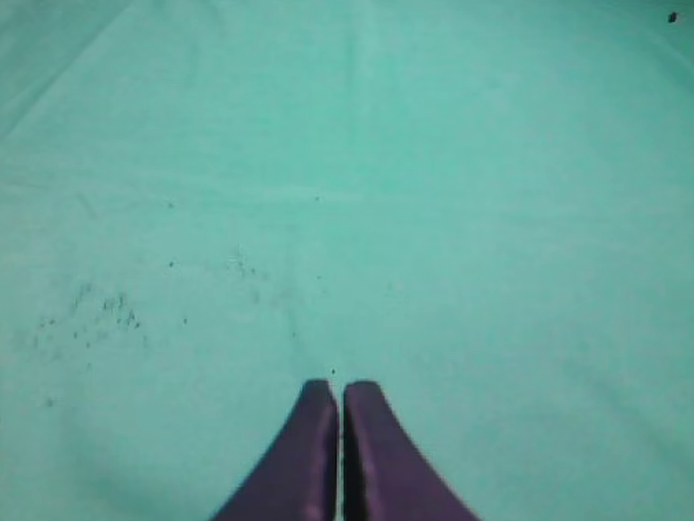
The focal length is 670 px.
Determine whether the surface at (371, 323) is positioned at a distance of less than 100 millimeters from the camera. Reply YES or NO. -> NO
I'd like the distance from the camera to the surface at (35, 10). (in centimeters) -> 61.9 centimeters
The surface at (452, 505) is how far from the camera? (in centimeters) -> 7.9 centimeters
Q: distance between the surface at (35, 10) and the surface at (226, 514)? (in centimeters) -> 66.3 centimeters
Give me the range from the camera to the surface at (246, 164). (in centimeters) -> 41.0 centimeters
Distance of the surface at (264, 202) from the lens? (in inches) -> 14.9 inches
